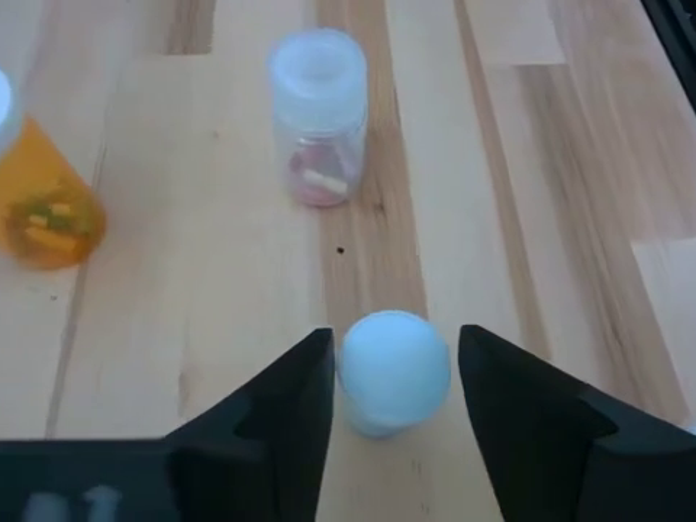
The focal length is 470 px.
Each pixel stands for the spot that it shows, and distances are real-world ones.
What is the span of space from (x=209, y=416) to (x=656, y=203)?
0.205 meters

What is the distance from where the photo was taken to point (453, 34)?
0.794 feet

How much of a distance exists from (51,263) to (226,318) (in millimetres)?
71

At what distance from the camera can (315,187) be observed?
18.7cm

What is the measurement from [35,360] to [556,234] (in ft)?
0.668

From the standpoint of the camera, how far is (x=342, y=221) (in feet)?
0.633

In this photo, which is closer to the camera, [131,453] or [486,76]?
[131,453]

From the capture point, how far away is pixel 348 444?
155 mm

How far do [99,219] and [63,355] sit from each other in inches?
2.13

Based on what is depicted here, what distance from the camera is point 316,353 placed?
0.089m

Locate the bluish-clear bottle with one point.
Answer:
(389, 373)

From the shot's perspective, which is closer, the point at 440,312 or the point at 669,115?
the point at 440,312

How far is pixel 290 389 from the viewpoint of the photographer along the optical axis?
7.3 cm

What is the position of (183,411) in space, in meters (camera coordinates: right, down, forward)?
(-0.056, 0.051, 0.160)

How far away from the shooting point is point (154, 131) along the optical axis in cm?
21.3

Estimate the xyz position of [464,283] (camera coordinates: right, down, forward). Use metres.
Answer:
(0.045, 0.009, 0.181)

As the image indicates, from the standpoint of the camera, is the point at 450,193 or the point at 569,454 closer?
the point at 569,454

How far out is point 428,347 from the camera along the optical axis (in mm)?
103
